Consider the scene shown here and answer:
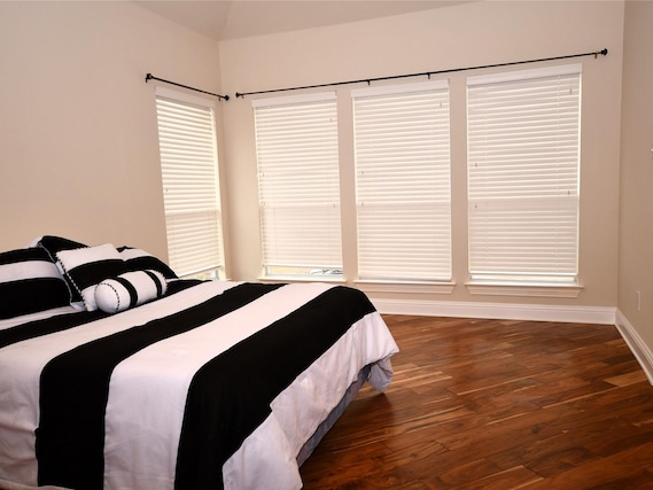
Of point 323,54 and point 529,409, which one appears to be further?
point 323,54

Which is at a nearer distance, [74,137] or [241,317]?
[241,317]

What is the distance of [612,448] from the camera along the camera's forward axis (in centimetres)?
229

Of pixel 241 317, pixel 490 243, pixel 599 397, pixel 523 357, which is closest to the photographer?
pixel 241 317

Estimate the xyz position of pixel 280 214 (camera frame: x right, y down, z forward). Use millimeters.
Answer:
(-481, -325, 5275)

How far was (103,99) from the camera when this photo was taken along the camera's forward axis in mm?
3842

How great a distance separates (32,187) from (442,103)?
3.35 metres

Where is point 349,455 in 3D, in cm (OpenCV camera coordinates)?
(11, 98, 233)

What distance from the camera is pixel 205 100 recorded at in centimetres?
502

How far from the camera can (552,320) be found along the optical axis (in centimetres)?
439

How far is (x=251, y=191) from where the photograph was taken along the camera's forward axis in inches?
210

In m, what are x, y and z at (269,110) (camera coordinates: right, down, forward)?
(-0.59, -1.38, 5.18)

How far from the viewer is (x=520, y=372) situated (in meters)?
3.24

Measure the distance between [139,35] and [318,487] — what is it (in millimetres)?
3744

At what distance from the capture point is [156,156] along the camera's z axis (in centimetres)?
438

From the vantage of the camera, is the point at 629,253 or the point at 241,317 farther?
the point at 629,253

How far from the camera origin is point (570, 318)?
4.34 metres

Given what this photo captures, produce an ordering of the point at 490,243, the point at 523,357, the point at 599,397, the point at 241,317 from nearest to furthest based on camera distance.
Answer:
the point at 241,317
the point at 599,397
the point at 523,357
the point at 490,243

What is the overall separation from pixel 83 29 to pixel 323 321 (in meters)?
2.90

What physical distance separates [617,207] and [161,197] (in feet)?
12.7

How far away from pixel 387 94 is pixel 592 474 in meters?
3.59

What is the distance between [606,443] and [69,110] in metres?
3.84

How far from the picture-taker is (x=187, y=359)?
174 centimetres
